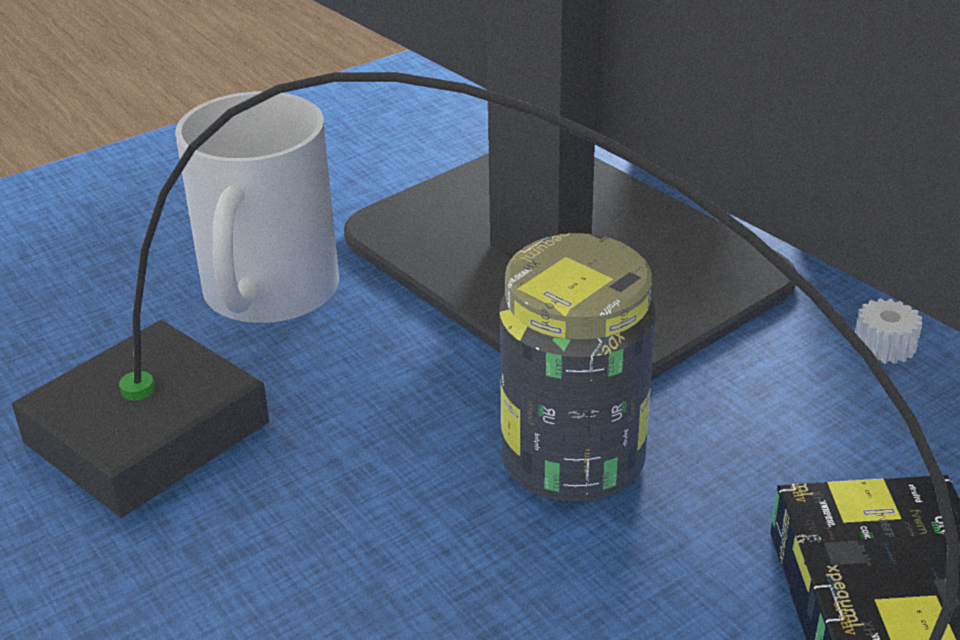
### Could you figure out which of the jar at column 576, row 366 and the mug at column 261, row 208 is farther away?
The mug.

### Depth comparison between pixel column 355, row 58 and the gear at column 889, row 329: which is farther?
Pixel column 355, row 58.

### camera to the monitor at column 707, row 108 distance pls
24.4 inches.

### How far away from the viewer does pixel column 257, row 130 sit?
28.8 inches.

